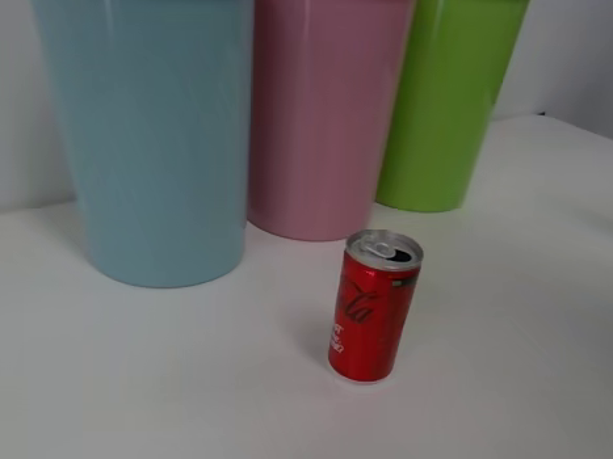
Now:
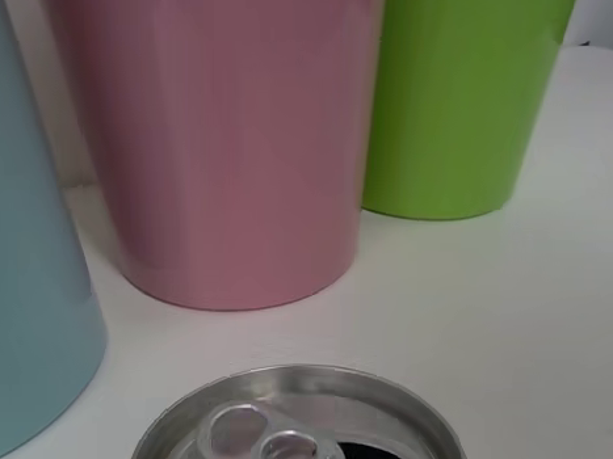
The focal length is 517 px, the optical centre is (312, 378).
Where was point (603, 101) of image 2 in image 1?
[538, 154]
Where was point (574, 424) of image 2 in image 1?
[464, 298]
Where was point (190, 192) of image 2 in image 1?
[297, 177]
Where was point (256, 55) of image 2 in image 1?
[338, 121]
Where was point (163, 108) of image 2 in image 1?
[294, 138]
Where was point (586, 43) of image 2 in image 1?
[542, 113]
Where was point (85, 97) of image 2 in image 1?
[258, 129]
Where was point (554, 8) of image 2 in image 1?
[481, 106]
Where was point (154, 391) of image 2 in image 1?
[270, 268]
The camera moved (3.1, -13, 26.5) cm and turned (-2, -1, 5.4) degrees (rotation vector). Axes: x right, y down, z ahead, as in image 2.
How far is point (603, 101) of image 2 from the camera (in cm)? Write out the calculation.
In image 1: (538, 154)
Lens distortion: small
Without the rotation = (538, 154) rotated by (2, 1, -5.4) degrees = (529, 109)
Disparity in x = 529 - 603 = -74 px
Pixels from centre = 529 - 312 = 217 px
Depth = (focal length * move right - pixels from centre * move ahead) / disparity = (517 * 3.1 - 217 * 26.5) / (-74) = (1602.7 - 5750.5) / (-74) = -4147.8 / (-74) = 56.1 cm
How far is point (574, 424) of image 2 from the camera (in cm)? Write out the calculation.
In image 1: (464, 298)
Lens distortion: small
Without the rotation = (464, 298) rotated by (2, 1, -5.4) degrees = (466, 264)
Disparity in y = 264 - 424 = -160 px
Pixels from centre = 264 - 378 = -114 px
Depth = (focal length * move down - pixels from centre * move ahead) / disparity = (517 * (-13) - (-114) * 26.5) / (-160) = (-6721 - (-3021)) / (-160) = -3700 / (-160) = 23.1 cm
